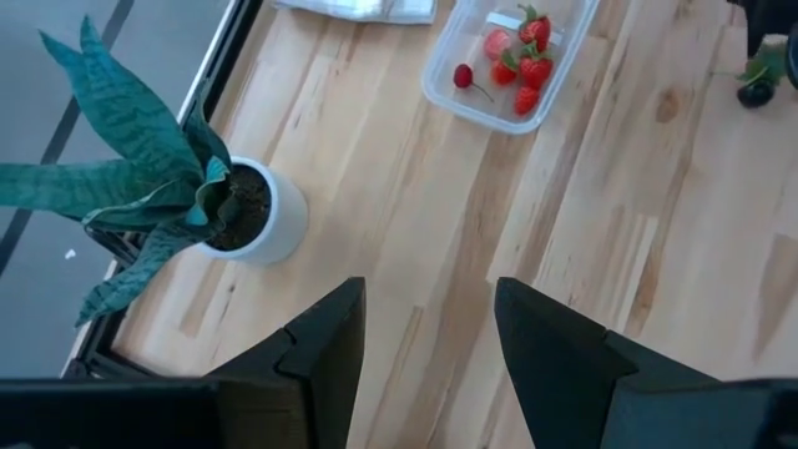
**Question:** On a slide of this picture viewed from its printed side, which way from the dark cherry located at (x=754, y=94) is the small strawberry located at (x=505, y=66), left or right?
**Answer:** left

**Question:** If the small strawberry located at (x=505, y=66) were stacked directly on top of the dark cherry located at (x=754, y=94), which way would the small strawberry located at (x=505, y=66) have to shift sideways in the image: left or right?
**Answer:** right

